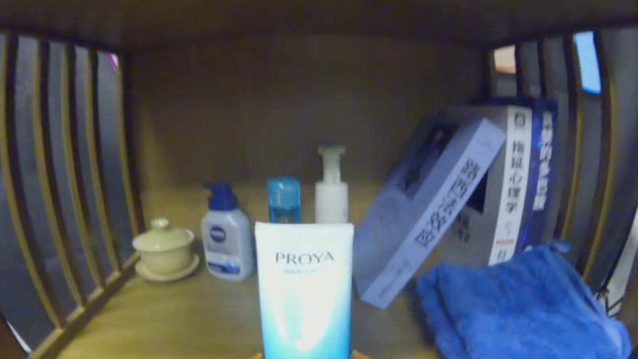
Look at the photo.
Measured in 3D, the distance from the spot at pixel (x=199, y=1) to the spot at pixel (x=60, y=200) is 26.8 cm.
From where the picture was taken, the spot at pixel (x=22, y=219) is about 20.7 cm away.
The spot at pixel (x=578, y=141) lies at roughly 27.0 cm from the camera.
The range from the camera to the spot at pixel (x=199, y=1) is 28.1 cm.
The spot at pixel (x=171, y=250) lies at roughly 37.4 cm from the camera.
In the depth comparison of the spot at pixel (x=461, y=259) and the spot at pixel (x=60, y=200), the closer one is the spot at pixel (x=60, y=200).
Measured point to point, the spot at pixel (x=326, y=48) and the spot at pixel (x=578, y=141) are 33.7 cm apart.
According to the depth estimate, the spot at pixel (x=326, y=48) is 43.3 cm from the camera.
